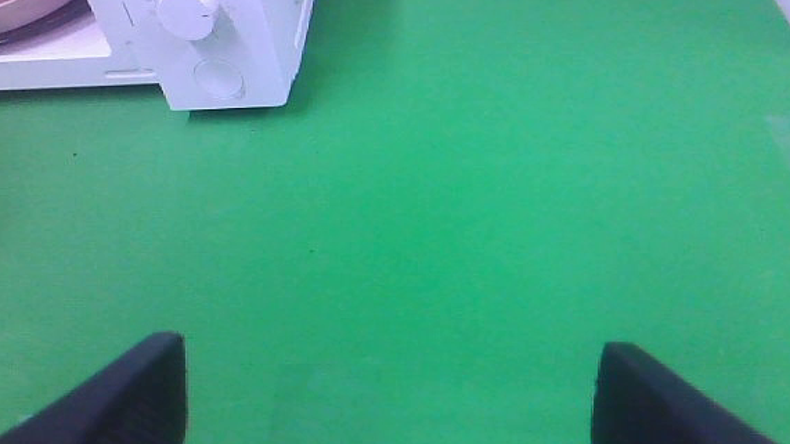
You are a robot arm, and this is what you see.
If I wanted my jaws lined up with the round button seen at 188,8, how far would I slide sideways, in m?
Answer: left: 0.124
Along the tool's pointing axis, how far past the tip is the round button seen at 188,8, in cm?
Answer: 35.9
